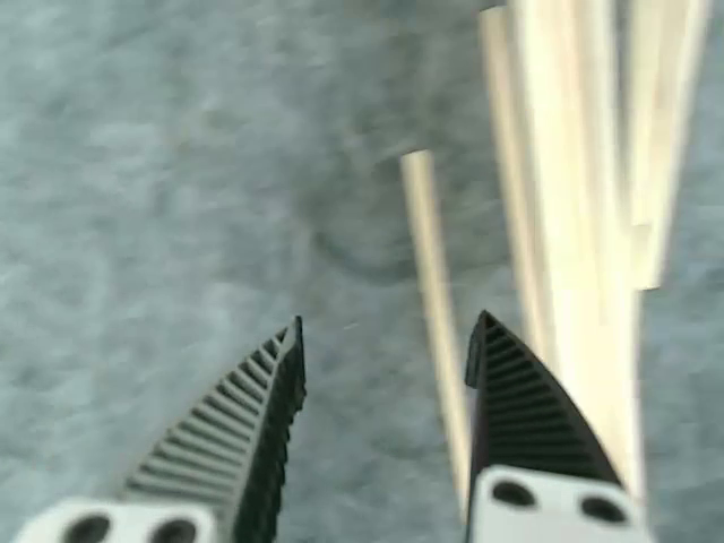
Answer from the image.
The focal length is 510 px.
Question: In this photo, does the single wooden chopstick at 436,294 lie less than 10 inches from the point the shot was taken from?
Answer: yes

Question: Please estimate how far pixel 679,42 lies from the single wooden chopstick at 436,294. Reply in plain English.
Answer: The actual distance between pixel 679,42 and the single wooden chopstick at 436,294 is close to 4.2 inches.

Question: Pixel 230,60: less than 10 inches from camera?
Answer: yes

